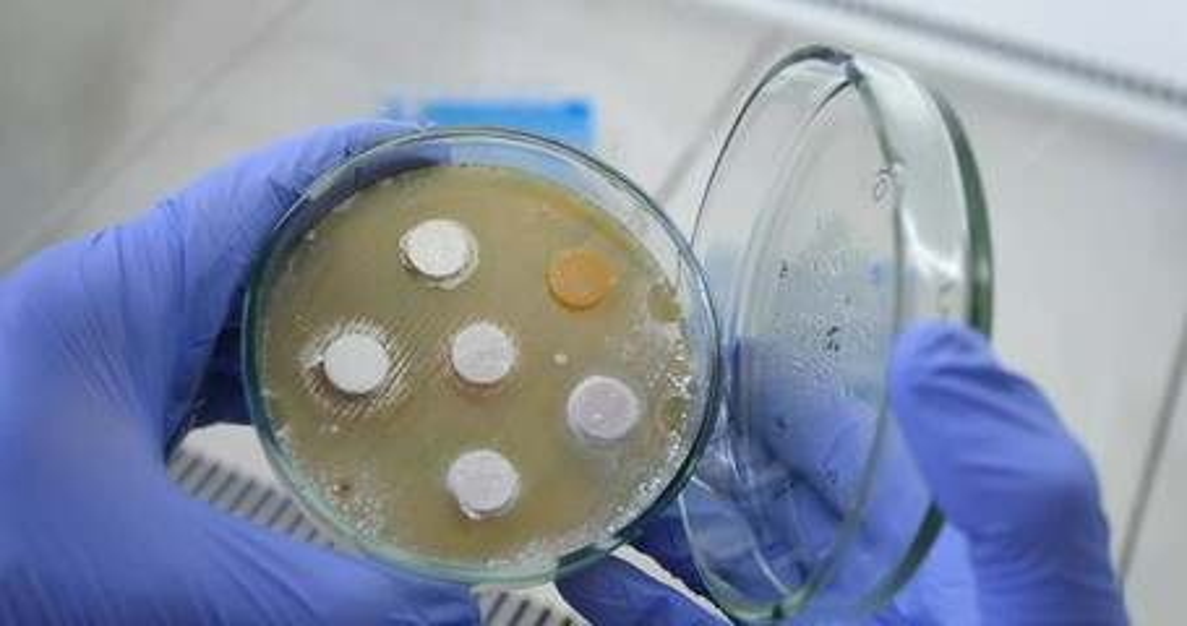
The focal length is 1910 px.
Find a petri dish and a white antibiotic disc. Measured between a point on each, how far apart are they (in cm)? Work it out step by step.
Petri dish: at (823, 329), depth: about 35.3 cm
White antibiotic disc: at (483, 483), depth: about 35.9 cm
Difference across the image: about 6.9 cm
Depth difference = 35.9 - 35.3 = 0.6 cm
Total distance = sqrt(difference across the image^2 + depth difference^2) = sqrt(6.9^2 + 0.6^2) = 6.9 cm
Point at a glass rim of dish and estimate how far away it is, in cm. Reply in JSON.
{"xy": [350, 183], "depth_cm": 38.0}
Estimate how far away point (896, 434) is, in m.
0.315
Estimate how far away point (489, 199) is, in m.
0.385
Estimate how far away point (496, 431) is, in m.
0.368
